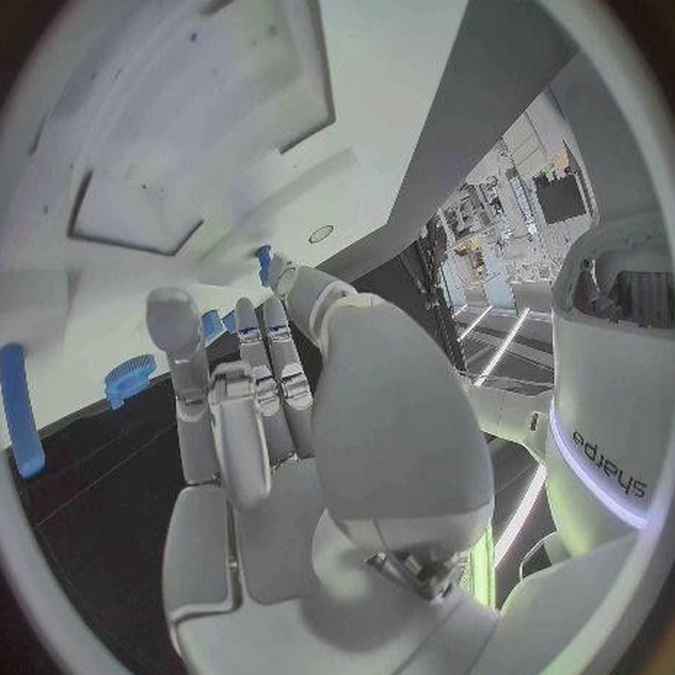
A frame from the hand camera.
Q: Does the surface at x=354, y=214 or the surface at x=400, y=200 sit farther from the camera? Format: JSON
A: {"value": "surface at x=400, y=200"}
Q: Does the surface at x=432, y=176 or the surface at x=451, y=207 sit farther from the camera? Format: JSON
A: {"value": "surface at x=451, y=207"}
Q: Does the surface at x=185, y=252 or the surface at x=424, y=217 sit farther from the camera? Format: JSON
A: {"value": "surface at x=424, y=217"}
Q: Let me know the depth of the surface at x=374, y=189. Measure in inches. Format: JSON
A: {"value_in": 5.4}
